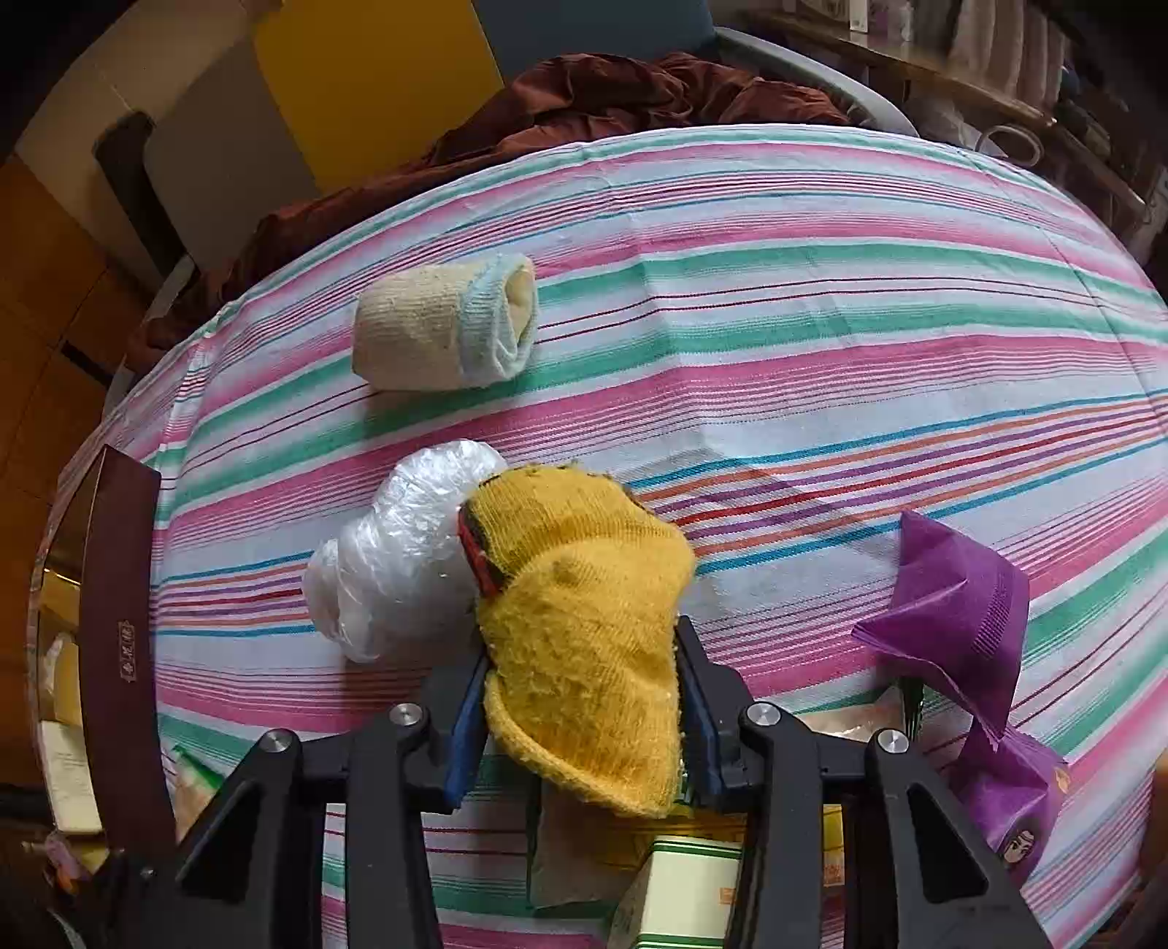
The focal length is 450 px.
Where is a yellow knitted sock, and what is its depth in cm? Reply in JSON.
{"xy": [576, 584], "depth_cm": 8.4}
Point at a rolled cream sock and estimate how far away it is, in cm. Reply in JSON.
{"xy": [445, 333], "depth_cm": 13.5}
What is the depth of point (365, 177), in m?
0.565
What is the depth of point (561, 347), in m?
0.164
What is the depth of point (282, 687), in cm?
13.6
